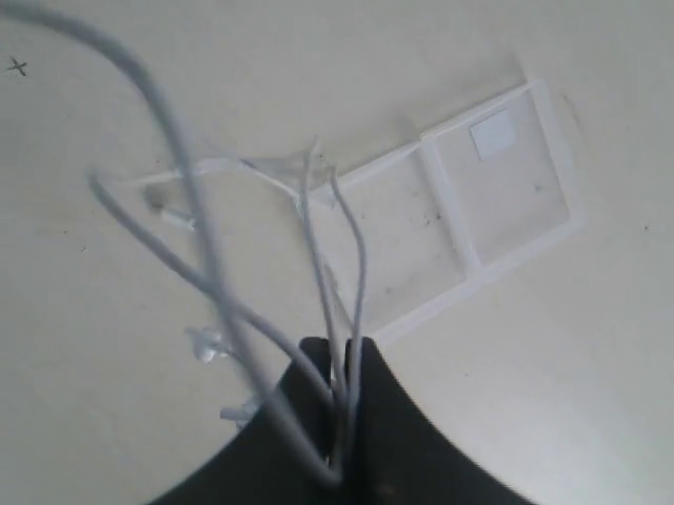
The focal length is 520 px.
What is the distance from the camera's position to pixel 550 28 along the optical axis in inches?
14.39

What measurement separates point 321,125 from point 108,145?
0.404ft

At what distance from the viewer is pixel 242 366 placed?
326mm

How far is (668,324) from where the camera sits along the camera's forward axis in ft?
1.418

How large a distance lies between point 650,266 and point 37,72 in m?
0.446

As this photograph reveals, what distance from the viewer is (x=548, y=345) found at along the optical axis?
1.304 feet

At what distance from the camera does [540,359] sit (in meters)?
0.397

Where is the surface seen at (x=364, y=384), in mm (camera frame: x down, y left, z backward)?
(27, -5, -93)

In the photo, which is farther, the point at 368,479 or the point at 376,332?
the point at 376,332

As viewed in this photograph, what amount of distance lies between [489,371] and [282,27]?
0.909 feet

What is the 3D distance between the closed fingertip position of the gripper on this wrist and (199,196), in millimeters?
209

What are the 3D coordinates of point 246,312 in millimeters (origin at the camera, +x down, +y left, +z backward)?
(50, 55, -323)

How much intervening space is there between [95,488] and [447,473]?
31.1 centimetres

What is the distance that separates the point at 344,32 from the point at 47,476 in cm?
31.5

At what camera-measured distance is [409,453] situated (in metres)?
0.073

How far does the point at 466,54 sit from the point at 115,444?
12.96 inches

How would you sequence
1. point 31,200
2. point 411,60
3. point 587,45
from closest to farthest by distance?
point 31,200, point 411,60, point 587,45

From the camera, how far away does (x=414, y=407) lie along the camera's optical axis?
0.087 meters

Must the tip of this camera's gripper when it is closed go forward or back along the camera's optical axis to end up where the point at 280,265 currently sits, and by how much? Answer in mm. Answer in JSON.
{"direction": "forward", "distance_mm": 206}

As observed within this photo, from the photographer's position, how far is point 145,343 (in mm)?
307

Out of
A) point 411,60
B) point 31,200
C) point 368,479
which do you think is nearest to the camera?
point 368,479

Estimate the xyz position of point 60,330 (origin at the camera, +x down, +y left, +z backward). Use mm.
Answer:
(55, 153, -292)

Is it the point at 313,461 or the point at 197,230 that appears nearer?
the point at 313,461

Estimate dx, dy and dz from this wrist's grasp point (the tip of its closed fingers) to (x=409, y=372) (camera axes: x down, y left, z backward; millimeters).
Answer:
(67, -52, -244)

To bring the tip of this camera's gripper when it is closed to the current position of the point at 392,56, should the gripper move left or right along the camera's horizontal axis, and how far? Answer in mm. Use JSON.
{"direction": "right", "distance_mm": 37}

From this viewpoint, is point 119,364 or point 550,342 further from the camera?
point 550,342

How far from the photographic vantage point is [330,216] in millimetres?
332
